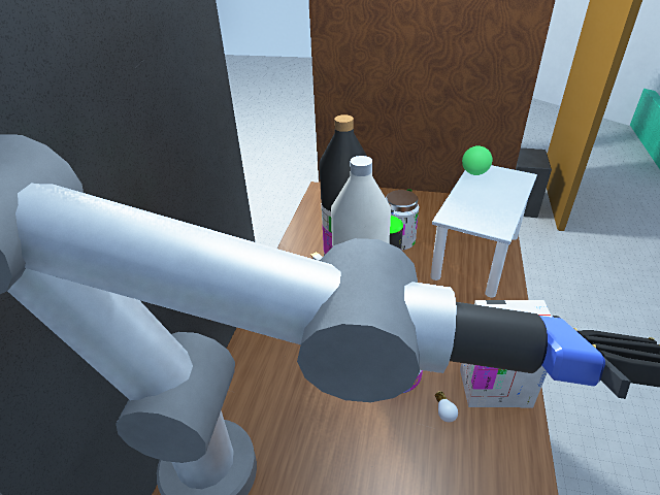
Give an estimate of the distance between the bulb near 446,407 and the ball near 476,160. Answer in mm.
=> Just about 473 mm.
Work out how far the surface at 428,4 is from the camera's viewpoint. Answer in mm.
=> 1013 mm or so.
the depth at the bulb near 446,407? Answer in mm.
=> 654 mm, roughly.
